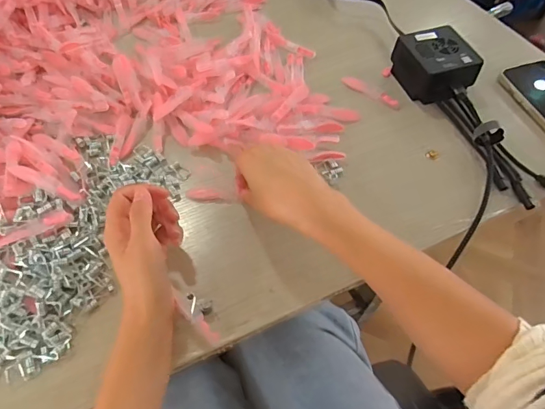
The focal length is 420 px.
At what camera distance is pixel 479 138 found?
1.515 ft

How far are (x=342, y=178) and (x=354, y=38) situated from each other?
0.25 metres

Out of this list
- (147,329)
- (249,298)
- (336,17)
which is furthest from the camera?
(336,17)

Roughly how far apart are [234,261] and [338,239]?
0.11 metres

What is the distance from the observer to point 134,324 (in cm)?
31.3

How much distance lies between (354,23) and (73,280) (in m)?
0.49

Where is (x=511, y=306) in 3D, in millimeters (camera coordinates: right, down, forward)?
(584, 248, 1084)

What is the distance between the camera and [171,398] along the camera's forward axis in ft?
1.22

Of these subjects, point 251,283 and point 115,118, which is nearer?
point 251,283

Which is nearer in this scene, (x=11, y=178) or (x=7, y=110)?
(x=11, y=178)

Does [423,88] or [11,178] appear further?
[423,88]

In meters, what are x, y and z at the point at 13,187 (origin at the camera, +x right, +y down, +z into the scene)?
(-0.257, -0.017, 0.399)

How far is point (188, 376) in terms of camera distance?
0.38 metres

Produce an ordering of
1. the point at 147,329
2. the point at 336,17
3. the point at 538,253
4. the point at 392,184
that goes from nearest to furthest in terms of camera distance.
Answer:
the point at 147,329
the point at 392,184
the point at 336,17
the point at 538,253

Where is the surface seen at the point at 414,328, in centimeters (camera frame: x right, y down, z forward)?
(10.8, 9.4, 33.6)

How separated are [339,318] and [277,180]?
18.6 centimetres

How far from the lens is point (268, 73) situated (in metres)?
0.53

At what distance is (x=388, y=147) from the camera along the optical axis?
1.566 feet

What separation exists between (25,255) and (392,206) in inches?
14.13

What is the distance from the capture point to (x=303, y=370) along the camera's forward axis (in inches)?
15.82

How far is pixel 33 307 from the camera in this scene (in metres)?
0.35

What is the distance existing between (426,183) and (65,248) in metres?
0.37

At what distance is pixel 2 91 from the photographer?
476 millimetres
